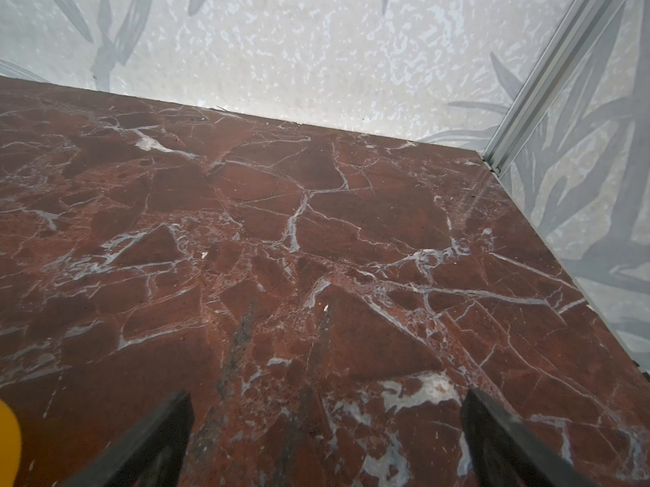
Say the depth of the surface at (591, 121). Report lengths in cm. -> 34.0
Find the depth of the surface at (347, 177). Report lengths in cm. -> 32.0
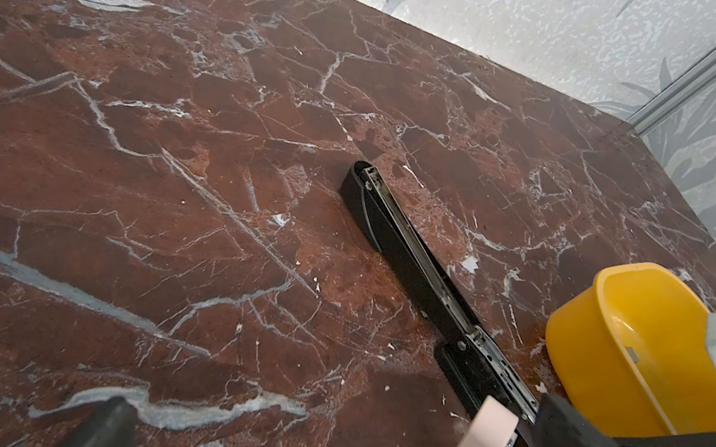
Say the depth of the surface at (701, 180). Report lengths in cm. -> 77.8
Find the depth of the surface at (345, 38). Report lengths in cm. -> 46.3
